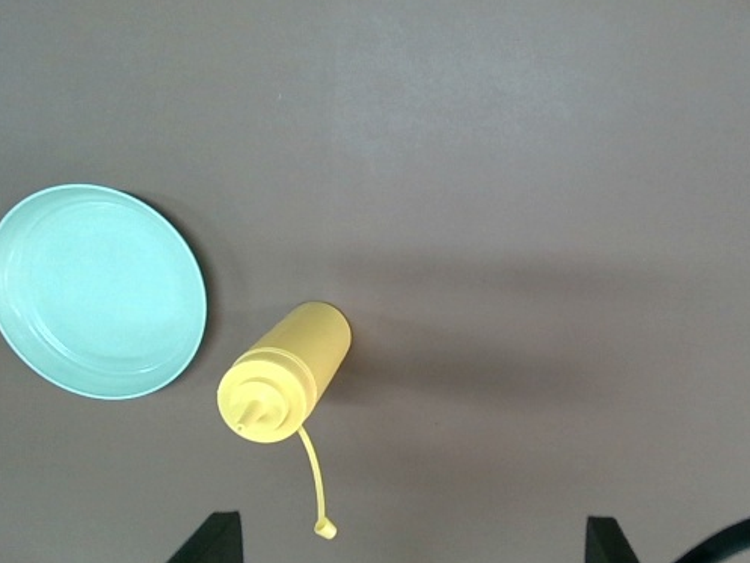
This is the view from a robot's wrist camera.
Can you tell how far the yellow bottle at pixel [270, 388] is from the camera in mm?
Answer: 385
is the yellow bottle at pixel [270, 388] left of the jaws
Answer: yes
